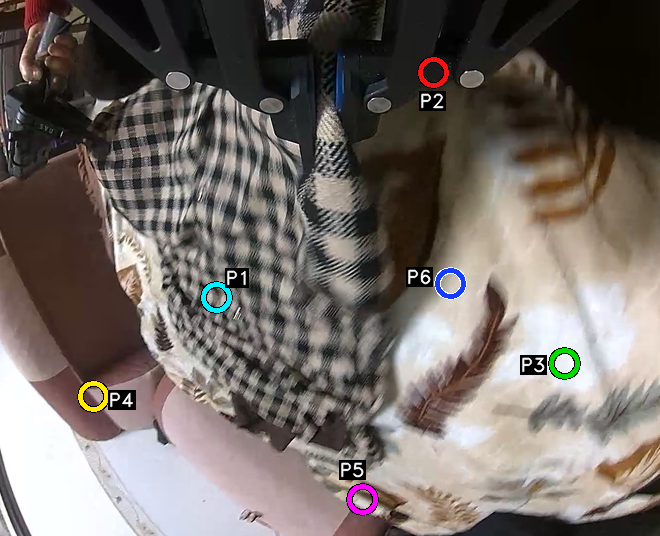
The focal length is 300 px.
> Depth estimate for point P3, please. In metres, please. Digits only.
0.158
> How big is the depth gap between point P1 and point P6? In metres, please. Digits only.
0.202
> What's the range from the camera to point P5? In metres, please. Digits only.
0.493
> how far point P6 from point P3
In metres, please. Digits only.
0.112
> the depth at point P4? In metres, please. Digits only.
0.766
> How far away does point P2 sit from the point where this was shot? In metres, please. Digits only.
0.064
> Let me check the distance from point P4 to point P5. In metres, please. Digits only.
0.960
